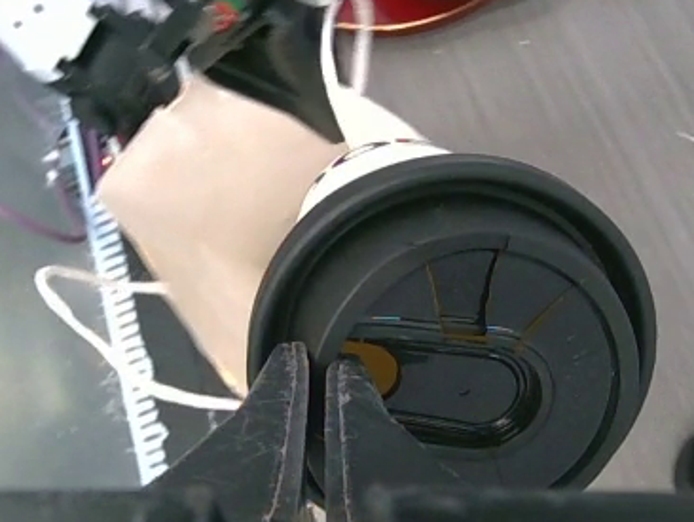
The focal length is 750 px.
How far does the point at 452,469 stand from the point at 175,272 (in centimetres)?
31.3

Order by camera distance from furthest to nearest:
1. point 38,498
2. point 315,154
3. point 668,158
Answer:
point 668,158
point 315,154
point 38,498

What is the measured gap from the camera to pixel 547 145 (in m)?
0.61

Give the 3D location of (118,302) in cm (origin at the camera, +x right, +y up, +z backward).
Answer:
(-19.8, -3.6, -63.9)

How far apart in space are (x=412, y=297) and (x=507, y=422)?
0.04m

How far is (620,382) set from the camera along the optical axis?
5.95 inches

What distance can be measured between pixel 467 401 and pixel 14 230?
628 millimetres

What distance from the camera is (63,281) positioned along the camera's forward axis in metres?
0.66

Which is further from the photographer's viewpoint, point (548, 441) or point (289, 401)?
point (548, 441)

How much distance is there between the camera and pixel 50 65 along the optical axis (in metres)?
0.52

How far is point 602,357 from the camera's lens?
0.15 meters

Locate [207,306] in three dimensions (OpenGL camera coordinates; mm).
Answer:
(-72, -24, -380)

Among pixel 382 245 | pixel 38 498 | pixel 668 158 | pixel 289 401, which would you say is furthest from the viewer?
pixel 668 158

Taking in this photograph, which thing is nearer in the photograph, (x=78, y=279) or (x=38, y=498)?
(x=38, y=498)

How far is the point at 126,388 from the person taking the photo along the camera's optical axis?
24.21 inches

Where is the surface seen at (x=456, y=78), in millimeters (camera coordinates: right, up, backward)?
(93, 155, -639)

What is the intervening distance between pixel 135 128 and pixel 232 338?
0.27m

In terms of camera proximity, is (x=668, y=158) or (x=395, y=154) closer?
(x=395, y=154)

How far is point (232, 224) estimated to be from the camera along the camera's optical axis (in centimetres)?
38.6

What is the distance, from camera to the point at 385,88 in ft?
2.13

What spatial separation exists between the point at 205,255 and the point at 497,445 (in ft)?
0.82

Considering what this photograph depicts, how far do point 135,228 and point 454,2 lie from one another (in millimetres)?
387

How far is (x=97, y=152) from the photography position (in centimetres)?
69.1
